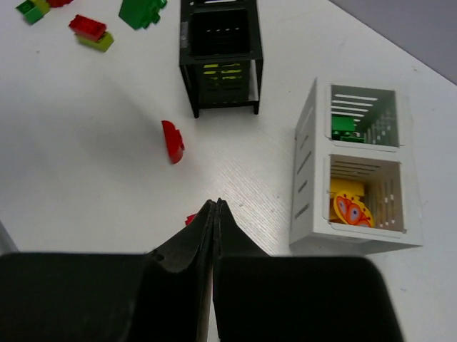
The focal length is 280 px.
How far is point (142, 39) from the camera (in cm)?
53.5
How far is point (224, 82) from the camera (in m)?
0.40
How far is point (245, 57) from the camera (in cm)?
34.7
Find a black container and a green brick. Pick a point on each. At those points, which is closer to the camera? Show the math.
Black container: at (221, 56), depth ≈ 34.7 cm
Green brick: at (107, 39), depth ≈ 52.1 cm
Compare the depths: 34.7 < 52.1
Closer: black container
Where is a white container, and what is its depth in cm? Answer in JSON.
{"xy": [381, 162], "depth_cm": 30.0}
